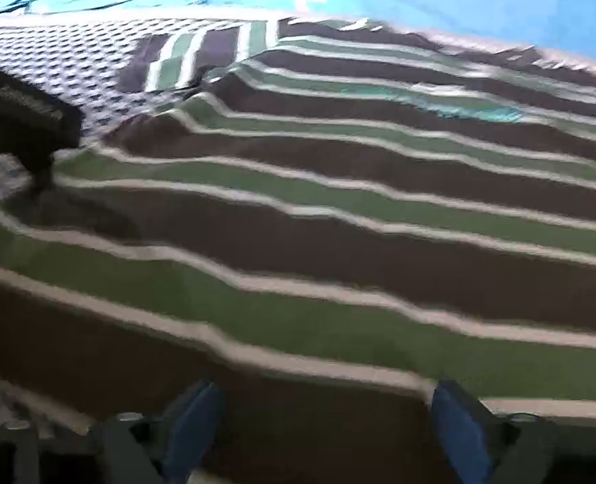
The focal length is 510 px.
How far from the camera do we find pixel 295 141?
0.300 metres

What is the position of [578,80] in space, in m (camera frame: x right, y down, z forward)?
(0.269, -0.161, 0.426)

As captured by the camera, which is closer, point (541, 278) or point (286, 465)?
point (286, 465)

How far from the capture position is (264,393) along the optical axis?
0.526 ft

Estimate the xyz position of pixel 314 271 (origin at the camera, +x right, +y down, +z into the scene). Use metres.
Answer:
(0.007, 0.012, 0.203)

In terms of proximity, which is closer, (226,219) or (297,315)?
(297,315)

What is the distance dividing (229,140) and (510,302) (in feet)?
0.610

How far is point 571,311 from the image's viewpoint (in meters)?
0.185

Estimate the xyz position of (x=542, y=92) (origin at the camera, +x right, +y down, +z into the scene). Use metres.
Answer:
(0.208, -0.132, 0.392)

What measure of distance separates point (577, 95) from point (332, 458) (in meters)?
0.397

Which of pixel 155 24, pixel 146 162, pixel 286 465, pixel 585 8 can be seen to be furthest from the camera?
pixel 155 24

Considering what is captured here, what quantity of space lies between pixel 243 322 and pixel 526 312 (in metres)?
0.110

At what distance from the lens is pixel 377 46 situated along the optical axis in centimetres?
46.3

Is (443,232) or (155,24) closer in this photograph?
(443,232)

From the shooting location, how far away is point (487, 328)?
0.592ft

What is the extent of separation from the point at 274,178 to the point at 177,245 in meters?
0.069

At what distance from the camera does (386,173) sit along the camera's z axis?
27.1 cm

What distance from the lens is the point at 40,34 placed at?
62.6cm

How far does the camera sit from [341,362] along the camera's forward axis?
0.169 meters

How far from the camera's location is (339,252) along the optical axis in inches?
8.37

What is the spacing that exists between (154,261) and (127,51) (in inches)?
15.39

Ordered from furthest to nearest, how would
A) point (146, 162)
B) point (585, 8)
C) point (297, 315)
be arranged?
point (585, 8), point (146, 162), point (297, 315)

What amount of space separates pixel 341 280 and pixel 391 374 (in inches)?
1.84
